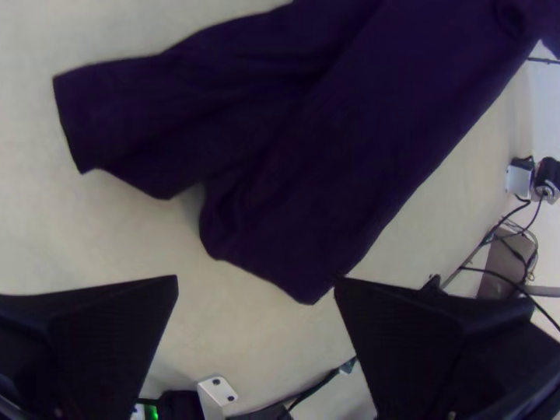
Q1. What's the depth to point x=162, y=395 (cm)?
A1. 19.7

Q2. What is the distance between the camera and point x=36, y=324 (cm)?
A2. 3.1

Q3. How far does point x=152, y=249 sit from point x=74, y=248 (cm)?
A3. 5.6

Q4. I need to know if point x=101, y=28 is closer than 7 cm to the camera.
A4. No

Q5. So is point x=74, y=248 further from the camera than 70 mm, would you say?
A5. Yes

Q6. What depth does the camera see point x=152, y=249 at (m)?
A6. 0.163

